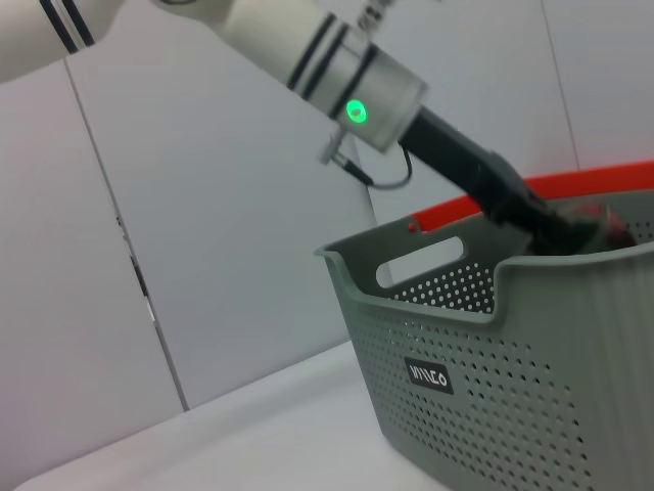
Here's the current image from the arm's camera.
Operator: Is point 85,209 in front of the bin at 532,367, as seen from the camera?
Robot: no
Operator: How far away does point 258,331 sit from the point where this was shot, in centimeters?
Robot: 91.1 centimeters
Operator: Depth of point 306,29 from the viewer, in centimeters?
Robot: 44.6 centimeters
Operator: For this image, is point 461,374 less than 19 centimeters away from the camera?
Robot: no
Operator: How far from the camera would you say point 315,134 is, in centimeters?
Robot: 94.0 centimeters
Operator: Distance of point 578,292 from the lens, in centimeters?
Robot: 29.9 centimeters
